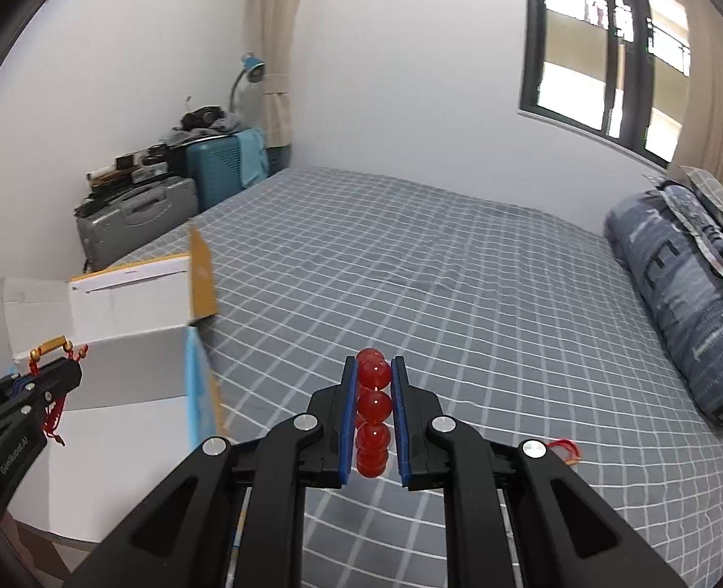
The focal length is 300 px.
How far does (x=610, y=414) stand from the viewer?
0.325m

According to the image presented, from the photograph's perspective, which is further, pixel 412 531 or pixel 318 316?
pixel 318 316

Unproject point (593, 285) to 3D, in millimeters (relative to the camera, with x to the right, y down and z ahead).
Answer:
(677, -24, 666)

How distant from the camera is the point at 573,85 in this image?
0.716 m

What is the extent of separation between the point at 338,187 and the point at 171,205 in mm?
622

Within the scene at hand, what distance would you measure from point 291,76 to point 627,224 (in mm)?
1489

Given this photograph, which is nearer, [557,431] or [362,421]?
[362,421]

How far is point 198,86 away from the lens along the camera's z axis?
892 millimetres

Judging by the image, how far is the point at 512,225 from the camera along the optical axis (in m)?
0.891

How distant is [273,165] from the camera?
4.096 feet

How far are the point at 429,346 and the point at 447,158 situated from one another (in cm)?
84.3

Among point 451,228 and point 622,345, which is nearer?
point 622,345

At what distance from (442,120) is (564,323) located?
2.752ft

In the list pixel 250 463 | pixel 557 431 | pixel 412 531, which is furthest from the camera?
pixel 557 431

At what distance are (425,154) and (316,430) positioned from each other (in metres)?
1.157

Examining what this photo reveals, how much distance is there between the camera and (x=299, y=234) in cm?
79.6

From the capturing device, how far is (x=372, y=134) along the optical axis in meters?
1.078

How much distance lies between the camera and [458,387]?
15.69 inches

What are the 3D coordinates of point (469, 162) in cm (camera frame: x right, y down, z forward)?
(40.5, -50.1, 98.9)

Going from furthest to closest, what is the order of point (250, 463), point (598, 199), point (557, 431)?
point (598, 199) > point (557, 431) > point (250, 463)

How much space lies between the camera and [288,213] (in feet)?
2.958

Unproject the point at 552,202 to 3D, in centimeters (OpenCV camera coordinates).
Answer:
(73.0, -35.3, 92.5)

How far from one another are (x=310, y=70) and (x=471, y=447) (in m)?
1.402
